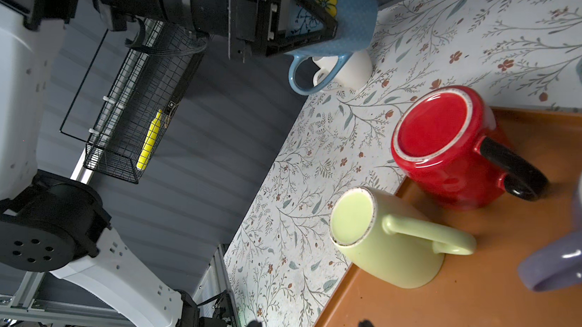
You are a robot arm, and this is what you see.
If you listed the objects in the order a Hebrew reader scans a line, which comes last, the black handle or the blue mug at (351, 7)?
A) the blue mug
B) the black handle
A
Bucketing x into two bins where bin 0 is the left half, which does the black handle fall in, column 0 or column 1?
A) column 0
B) column 1
B
Scanning the photo from top to bottom, do you reach the black handle after the pale green mug at (382, 232)?
A) no
B) yes
A
Printing this photo line by line beginning at the top, would the black handle start printing earlier than the pale green mug at (382, 232)?
A) yes
B) no
A
If we keep only the pixel columns to the left of the red mug at (450, 145)'s center, is the white mug at (354, 75)'s center kept?
A) no
B) yes
B
Is the red mug at (450, 145)'s pixel column index in the image lower than the white mug at (354, 75)'s?
A) yes
B) no
B
